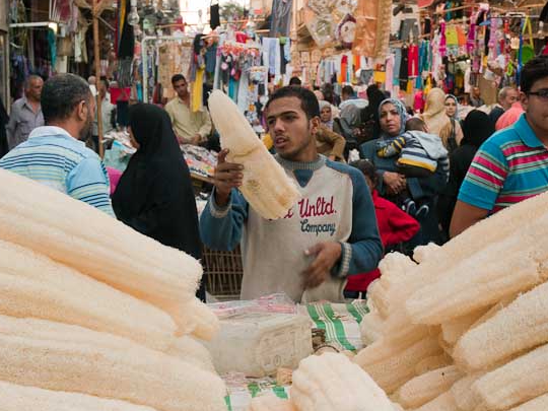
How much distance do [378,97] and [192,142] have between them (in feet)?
8.48

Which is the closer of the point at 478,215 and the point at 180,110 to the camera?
the point at 478,215

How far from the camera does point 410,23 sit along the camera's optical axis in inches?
977

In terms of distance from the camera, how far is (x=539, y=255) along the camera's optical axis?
1733 millimetres

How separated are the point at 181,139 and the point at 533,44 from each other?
287 inches

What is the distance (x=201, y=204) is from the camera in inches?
294

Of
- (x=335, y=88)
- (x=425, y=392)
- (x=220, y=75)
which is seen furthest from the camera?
(x=335, y=88)

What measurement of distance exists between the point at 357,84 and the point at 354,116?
11.9m

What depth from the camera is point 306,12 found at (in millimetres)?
17891

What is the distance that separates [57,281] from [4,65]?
12.0m

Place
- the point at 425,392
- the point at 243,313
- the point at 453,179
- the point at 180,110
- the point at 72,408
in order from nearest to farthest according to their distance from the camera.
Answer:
the point at 72,408 → the point at 425,392 → the point at 243,313 → the point at 453,179 → the point at 180,110

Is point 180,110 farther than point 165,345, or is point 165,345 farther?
point 180,110

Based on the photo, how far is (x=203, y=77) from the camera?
568 inches

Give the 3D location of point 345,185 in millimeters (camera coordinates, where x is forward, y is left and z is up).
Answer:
(3825, -322, 91)

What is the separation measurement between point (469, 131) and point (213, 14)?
15.1 meters

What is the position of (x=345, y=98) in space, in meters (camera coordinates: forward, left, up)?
(16.77, -1.41, 2.10)

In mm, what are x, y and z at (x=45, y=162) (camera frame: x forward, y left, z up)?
(4080, 1082, 202)

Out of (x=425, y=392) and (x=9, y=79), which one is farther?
(x=9, y=79)

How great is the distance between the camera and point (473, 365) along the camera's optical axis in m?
1.66

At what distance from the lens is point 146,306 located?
5.43 feet

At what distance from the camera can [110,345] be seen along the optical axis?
60.0 inches

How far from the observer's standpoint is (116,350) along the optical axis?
1.52 m

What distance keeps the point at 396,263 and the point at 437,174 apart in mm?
5117
